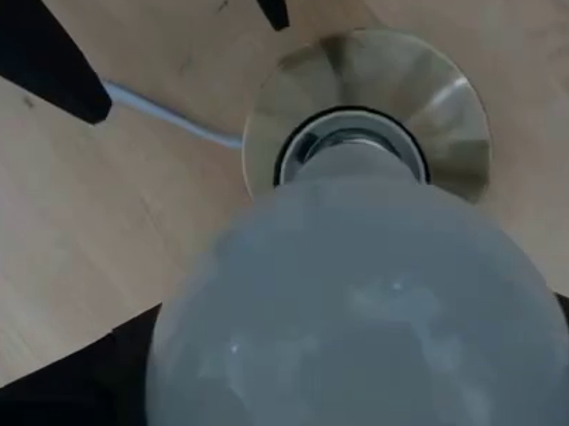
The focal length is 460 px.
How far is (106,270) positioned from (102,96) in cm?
12.3

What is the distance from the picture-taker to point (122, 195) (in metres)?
0.214

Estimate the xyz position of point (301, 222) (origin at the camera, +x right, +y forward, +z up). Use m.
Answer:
(0.003, 0.064, -0.001)

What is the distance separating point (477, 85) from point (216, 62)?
105mm

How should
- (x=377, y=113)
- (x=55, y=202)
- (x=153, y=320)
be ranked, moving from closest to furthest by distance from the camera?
(x=153, y=320) → (x=377, y=113) → (x=55, y=202)

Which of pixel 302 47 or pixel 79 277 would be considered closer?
pixel 302 47

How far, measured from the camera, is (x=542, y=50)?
0.530 ft

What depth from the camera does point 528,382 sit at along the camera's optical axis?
5.9cm

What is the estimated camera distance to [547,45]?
161mm

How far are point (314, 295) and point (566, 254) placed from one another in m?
0.159

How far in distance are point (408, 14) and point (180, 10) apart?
0.301 feet

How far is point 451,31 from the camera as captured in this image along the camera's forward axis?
16.8 cm

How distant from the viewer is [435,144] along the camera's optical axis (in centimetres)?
17.4

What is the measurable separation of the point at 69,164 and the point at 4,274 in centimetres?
7.1

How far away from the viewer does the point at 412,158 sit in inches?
6.89

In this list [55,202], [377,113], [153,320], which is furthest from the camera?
[55,202]

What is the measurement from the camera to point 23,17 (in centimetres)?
10.6

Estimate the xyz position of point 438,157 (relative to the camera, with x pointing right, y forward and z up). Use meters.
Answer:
(0.060, 0.175, 0.022)

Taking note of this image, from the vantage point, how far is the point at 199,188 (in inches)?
8.05

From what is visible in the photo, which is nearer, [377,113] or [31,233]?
[377,113]

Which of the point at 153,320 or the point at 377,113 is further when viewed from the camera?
the point at 377,113

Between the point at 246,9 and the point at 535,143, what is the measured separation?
0.411 feet

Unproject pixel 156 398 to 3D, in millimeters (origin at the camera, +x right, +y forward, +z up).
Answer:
(-19, 69, -28)
